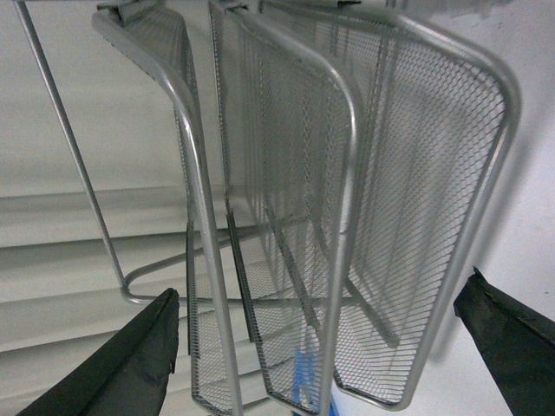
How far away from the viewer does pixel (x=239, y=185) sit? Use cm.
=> Roughly 49.0 cm
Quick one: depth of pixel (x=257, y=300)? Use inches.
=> Roughly 13.3 in
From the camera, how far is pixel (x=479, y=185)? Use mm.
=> Roughly 141 mm
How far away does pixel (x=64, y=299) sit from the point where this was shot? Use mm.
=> Roughly 501 mm
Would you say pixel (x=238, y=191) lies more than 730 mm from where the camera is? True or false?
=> False
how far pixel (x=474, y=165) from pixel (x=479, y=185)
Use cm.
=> Roughly 1.1 cm
